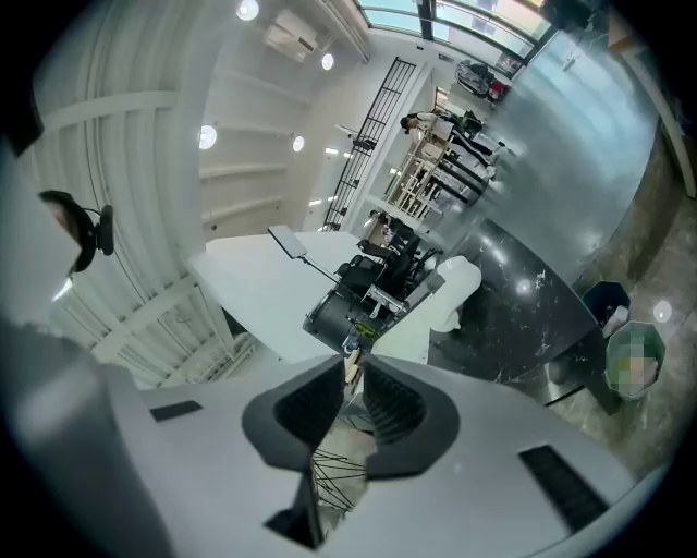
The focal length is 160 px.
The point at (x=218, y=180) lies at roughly 12ft from the camera.
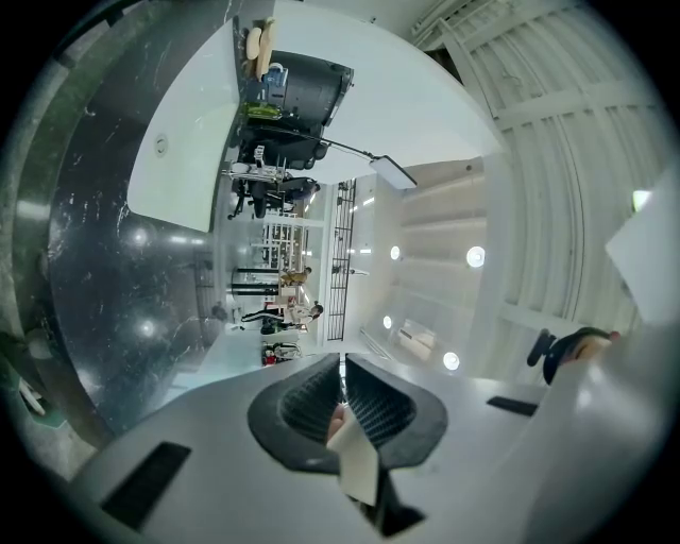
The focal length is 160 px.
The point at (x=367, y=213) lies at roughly 20ft from the camera.
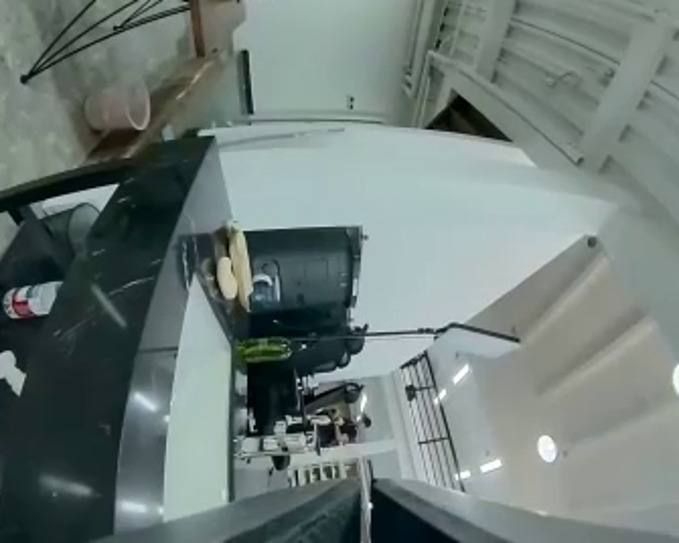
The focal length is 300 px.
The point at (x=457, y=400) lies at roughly 20ft from the camera.
